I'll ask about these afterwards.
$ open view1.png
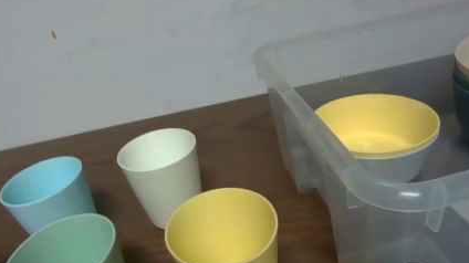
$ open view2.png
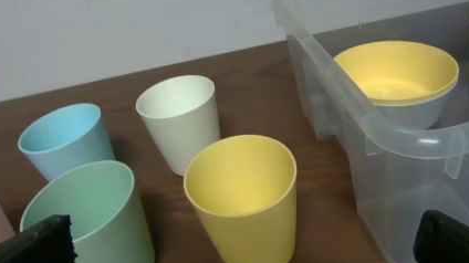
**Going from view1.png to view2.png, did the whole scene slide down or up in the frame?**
up

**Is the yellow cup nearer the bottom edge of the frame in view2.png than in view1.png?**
no

